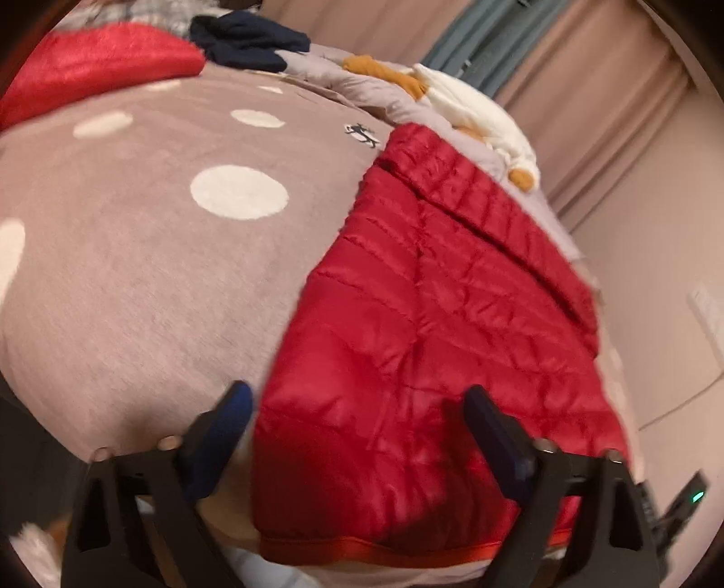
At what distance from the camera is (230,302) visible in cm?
10.9

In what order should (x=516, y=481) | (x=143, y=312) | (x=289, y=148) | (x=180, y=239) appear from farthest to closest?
1. (x=289, y=148)
2. (x=180, y=239)
3. (x=143, y=312)
4. (x=516, y=481)

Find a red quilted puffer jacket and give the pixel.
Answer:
(434, 343)

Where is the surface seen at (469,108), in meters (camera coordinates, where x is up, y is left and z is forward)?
(0.586, -0.312, 0.609)

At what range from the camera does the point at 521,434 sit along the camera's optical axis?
0.246ft

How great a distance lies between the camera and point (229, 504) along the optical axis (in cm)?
7.2

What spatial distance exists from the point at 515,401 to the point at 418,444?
73 millimetres

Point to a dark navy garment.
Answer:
(249, 40)

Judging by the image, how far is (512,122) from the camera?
659 mm

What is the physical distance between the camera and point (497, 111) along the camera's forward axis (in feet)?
2.059

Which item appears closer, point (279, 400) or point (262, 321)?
point (279, 400)

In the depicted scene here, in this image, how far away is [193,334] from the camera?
0.093 metres

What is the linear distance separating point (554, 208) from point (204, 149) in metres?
1.751

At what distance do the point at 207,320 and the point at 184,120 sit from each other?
206mm

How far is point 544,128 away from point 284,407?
1653 millimetres

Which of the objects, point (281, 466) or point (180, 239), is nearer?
point (281, 466)

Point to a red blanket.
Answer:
(91, 67)

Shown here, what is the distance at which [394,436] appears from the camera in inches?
4.07

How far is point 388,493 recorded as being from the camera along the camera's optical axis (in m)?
0.085

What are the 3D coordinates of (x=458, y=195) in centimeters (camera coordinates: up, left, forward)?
(11.7, -9.9, 25.6)
